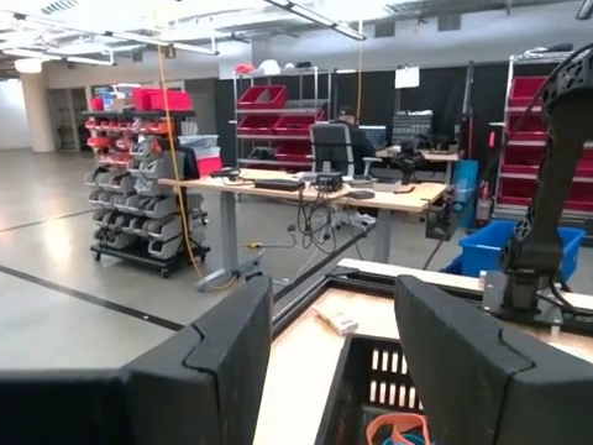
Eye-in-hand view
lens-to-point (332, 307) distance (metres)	0.8
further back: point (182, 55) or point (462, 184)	point (182, 55)
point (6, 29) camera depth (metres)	5.0
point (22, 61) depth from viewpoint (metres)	5.3
